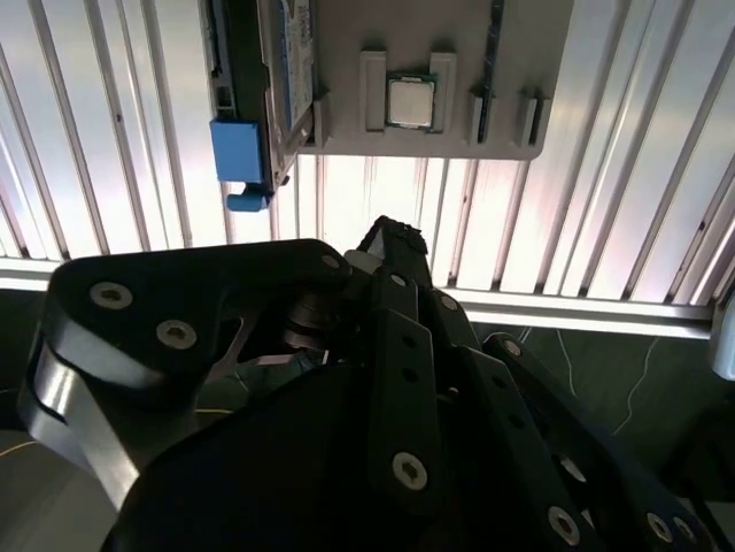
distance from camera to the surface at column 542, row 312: 429 mm.
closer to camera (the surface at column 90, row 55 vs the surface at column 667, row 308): The surface at column 90, row 55.
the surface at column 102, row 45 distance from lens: 328 mm.
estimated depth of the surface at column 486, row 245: 396 mm.
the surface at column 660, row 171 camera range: 353 mm.
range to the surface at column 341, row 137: 343 mm.
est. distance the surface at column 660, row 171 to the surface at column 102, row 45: 433 mm.
